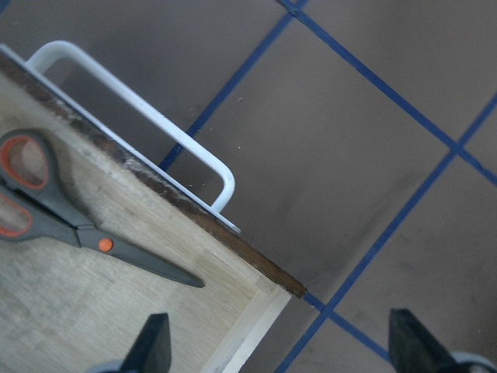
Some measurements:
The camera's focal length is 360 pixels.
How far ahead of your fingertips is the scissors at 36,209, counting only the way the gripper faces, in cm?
~10.6 cm.
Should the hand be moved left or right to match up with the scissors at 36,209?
Left.
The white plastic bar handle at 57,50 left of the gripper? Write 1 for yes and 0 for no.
1
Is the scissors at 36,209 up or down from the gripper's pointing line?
Up.
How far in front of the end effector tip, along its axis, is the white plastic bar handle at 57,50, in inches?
~3.8 in.
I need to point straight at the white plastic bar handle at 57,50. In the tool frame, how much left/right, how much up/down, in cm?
Left 14.4 cm, then up 14.2 cm.
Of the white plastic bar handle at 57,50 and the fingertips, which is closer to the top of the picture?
The white plastic bar handle at 57,50.
